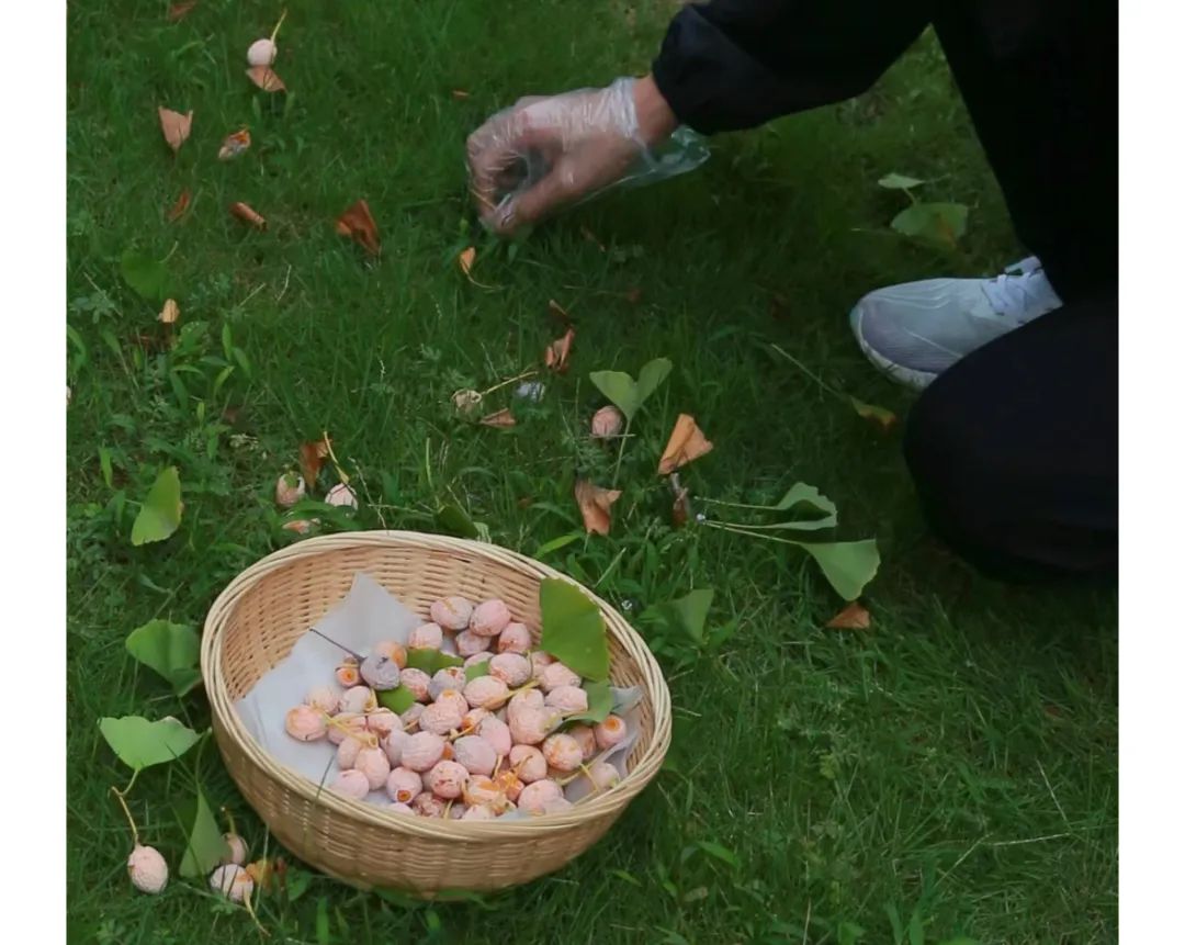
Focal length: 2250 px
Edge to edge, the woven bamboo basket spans 29 cm.
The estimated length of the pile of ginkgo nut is 23 cm.
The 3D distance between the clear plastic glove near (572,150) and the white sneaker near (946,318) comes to 33 cm.
